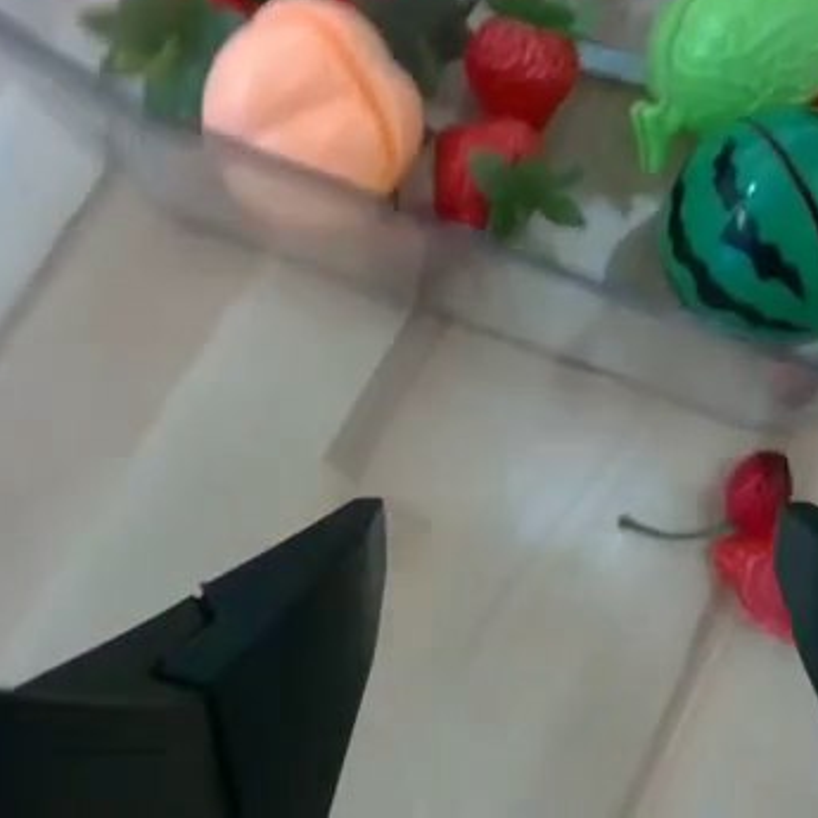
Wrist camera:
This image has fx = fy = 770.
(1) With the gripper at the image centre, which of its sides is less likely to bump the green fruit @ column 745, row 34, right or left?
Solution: left
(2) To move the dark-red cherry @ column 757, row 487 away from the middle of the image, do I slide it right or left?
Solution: right
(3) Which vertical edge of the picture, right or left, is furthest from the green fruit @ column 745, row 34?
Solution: left
